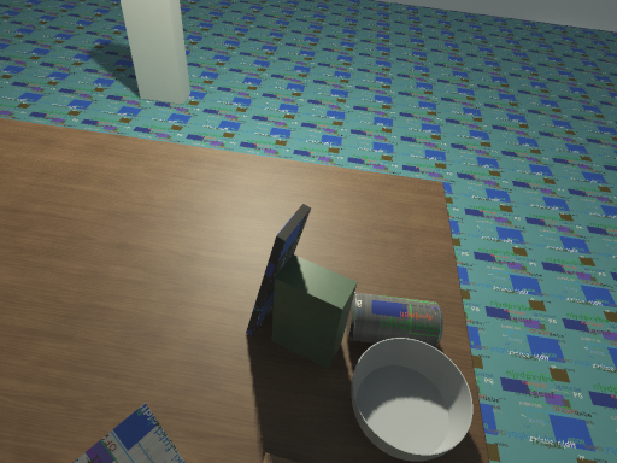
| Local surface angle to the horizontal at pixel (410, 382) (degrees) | 0° |
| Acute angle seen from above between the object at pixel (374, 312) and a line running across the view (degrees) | 5° |
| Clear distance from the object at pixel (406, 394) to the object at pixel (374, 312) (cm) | 0.6 cm |
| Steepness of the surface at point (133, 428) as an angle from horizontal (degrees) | 48° |
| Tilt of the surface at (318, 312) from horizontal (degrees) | 90° |
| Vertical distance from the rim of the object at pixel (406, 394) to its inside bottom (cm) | 5.0 cm |
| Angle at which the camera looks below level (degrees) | 44° |
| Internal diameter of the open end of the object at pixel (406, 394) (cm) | 14.0 cm |
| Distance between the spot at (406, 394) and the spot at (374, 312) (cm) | 11.2 cm |
